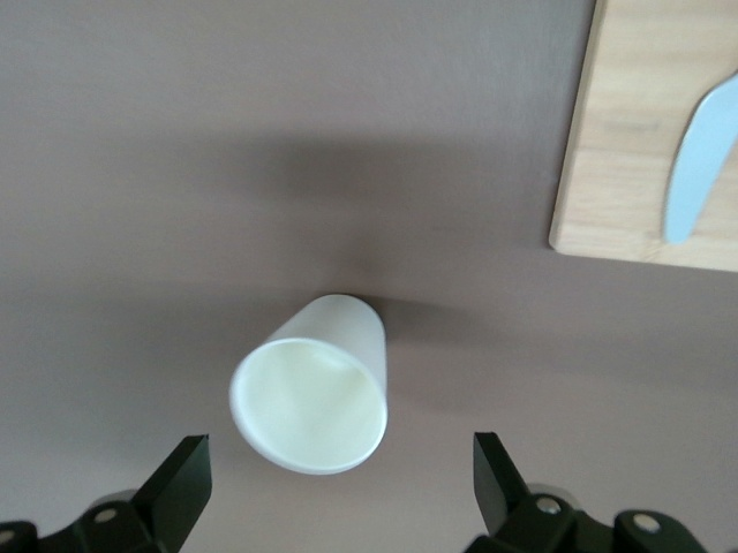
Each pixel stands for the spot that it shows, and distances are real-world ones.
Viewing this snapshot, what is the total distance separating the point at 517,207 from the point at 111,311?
0.895ft

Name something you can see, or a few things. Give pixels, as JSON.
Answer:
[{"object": "cup", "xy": [313, 393]}]

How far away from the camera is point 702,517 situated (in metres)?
0.30

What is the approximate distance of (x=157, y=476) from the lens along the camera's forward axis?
12.1 cm

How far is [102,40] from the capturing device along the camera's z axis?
24.5 cm

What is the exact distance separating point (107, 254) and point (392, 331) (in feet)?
0.63

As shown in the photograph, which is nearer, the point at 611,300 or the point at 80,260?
the point at 611,300

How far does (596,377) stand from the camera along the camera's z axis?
10.78 inches

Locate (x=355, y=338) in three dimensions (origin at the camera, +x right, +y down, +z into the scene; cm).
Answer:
(-0.8, 3.0, 22.1)

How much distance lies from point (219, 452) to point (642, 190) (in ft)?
1.07

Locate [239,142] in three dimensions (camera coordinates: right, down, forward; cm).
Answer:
(-7.6, -7.8, 25.4)

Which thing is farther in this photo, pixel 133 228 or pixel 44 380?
pixel 44 380

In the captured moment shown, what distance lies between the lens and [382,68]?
23.2 centimetres

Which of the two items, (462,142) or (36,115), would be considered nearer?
(462,142)

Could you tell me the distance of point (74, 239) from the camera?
28.9 centimetres

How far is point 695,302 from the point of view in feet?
0.82

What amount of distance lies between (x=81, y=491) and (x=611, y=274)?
43.3 centimetres

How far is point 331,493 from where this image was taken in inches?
13.12
